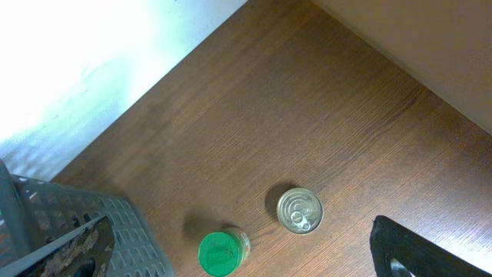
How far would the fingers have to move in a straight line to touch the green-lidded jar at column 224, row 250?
The green-lidded jar at column 224, row 250 sits 31.6 cm from the gripper's fingertips.

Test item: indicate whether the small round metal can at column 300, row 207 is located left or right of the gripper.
In this image, the small round metal can at column 300, row 207 sits on the gripper's right.

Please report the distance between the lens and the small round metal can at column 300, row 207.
The distance from the camera to the small round metal can at column 300, row 207 is 41.7 cm.

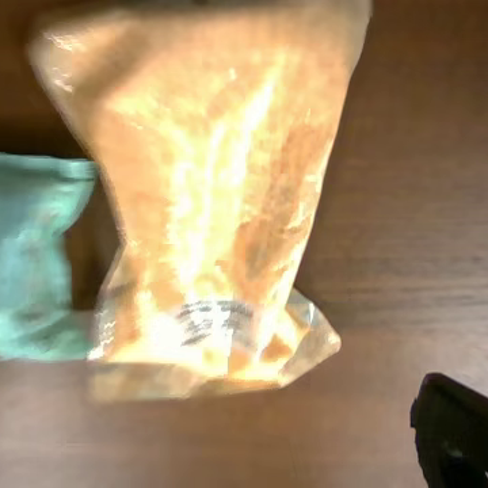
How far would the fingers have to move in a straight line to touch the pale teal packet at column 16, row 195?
The pale teal packet sits 16.7 cm from the gripper's fingertips.

